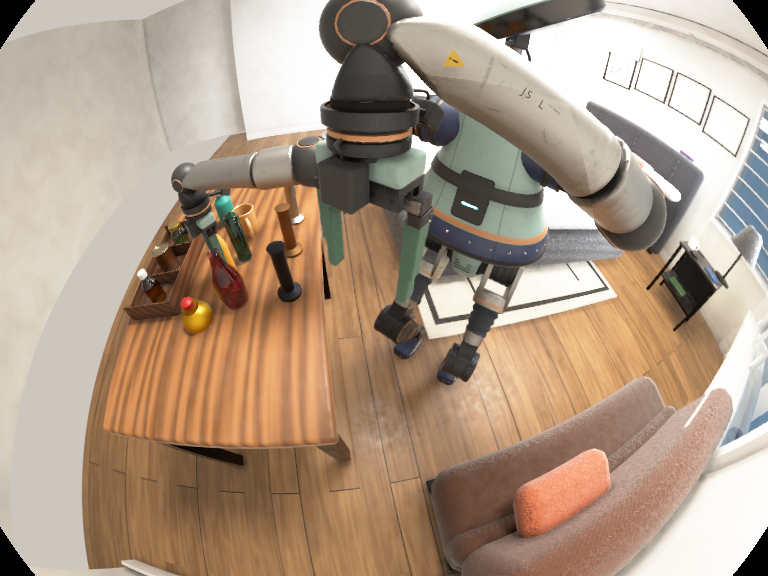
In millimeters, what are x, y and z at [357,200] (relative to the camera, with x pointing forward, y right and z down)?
(183, -18, -61)

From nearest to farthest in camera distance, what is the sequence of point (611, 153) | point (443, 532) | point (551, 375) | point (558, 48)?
point (611, 153), point (443, 532), point (551, 375), point (558, 48)

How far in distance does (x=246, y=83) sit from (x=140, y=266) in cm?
304.0

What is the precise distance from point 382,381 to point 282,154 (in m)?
1.11

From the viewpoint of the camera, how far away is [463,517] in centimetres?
65.9

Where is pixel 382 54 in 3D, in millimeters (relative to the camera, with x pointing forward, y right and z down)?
(113, -1, -130)

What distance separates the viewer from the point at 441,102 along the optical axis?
46.0 centimetres

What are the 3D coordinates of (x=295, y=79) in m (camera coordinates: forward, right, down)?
(3.011, -1.289, -3.037)

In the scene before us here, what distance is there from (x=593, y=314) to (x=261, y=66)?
190.19 inches

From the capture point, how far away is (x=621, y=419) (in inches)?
32.43

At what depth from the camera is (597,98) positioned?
97.35 inches

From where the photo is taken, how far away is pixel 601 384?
1214mm

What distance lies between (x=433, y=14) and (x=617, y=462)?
198.73 inches

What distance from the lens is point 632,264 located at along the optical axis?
1.99 meters

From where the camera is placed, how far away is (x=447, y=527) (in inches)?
26.11

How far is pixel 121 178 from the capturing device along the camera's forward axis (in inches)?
95.77

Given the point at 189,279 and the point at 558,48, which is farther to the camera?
the point at 558,48

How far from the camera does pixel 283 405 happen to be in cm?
44.9

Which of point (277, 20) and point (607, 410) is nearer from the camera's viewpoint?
point (607, 410)

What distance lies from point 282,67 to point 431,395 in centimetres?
434.3

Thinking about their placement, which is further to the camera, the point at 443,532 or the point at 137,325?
the point at 443,532

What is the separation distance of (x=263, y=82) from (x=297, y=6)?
1.27 m

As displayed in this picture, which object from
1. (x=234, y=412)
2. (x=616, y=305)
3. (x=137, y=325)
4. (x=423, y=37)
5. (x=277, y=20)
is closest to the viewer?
(x=423, y=37)
